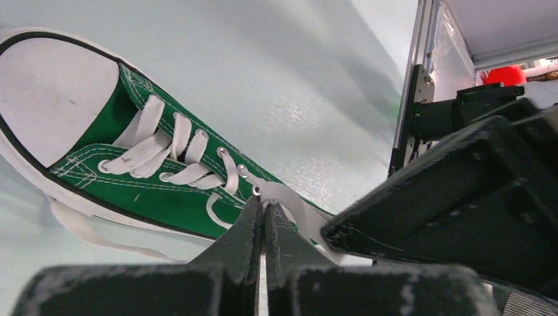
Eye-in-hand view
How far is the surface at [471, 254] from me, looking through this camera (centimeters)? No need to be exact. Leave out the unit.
13
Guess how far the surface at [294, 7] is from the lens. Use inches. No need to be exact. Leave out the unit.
14
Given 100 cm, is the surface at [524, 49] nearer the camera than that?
Yep
